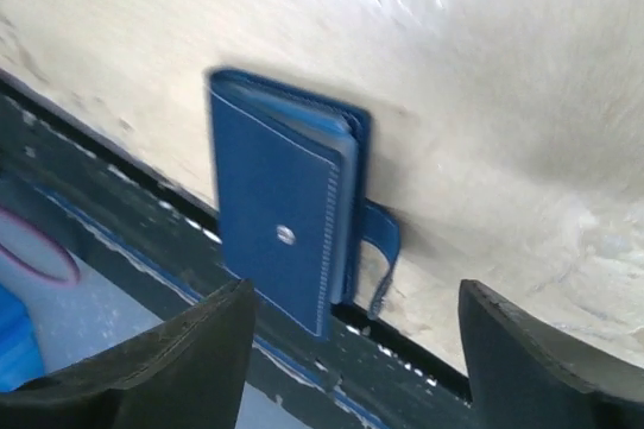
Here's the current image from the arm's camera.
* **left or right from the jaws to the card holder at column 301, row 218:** Left.
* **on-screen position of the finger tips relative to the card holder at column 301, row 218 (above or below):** Below.
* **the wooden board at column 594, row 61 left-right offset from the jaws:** Right 2.7 in.
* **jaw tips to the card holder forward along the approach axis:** 2.1 in.
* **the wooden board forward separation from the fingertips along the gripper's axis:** 1.9 in.
